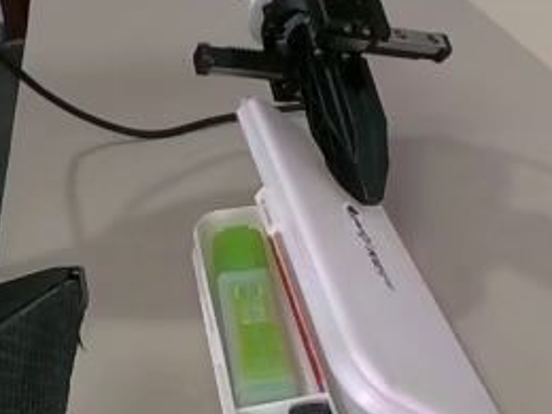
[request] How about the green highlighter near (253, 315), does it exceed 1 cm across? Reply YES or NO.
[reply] YES
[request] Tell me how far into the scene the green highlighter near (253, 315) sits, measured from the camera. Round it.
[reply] Roughly 36 cm from the viewpoint.
